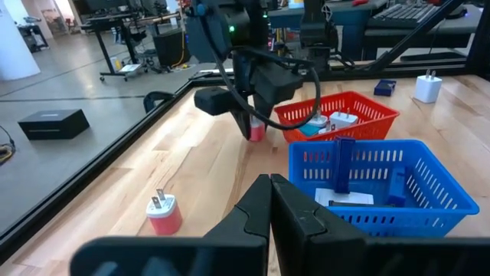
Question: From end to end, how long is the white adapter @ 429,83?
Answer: 63 millimeters

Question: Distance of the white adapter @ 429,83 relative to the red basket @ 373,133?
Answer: 237 millimeters

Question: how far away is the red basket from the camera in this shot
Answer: 346 millimeters

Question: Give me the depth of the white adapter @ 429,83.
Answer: 472 millimeters

